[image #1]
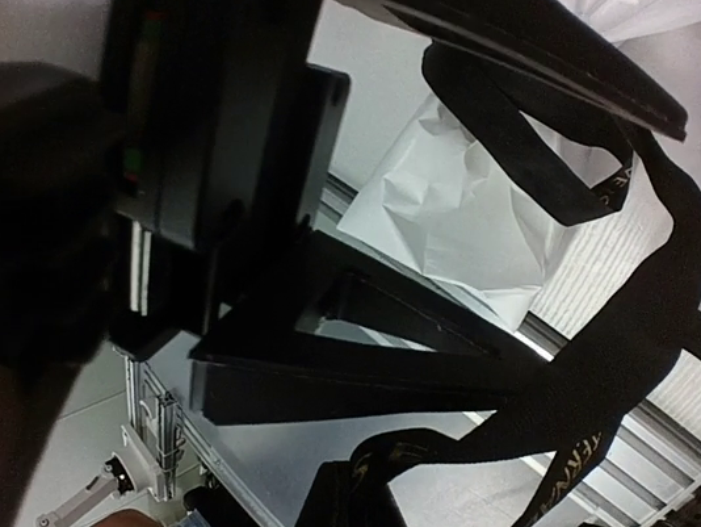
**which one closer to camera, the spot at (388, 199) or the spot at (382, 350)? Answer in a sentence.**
Between the spot at (388, 199) and the spot at (382, 350), the one that comes first in depth is the spot at (382, 350).

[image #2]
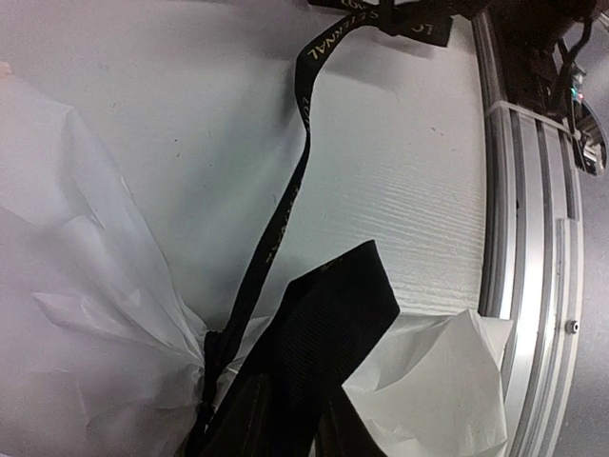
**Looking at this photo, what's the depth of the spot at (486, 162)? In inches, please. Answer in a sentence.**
Along the camera's viewing axis, the spot at (486, 162) is 9 inches out.

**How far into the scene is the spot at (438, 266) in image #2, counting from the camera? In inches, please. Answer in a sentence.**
Looking through the camera, the spot at (438, 266) in image #2 is about 8 inches away.

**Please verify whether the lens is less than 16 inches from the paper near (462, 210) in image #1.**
Yes.

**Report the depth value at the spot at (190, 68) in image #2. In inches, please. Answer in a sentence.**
The depth of the spot at (190, 68) in image #2 is 9 inches.

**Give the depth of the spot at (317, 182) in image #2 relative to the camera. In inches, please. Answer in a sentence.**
The distance from the camera to the spot at (317, 182) in image #2 is 8 inches.

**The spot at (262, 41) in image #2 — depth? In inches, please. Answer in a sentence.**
In camera coordinates, the spot at (262, 41) in image #2 has a depth of 9 inches.

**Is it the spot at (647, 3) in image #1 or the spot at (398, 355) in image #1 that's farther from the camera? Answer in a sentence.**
Of the spot at (647, 3) in image #1 and the spot at (398, 355) in image #1, the one sitting further away is the spot at (647, 3) in image #1.

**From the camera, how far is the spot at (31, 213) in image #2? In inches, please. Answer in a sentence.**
The spot at (31, 213) in image #2 is at a depth of 7 inches.

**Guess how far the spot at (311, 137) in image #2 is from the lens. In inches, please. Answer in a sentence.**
Along the camera's viewing axis, the spot at (311, 137) in image #2 is 8 inches out.

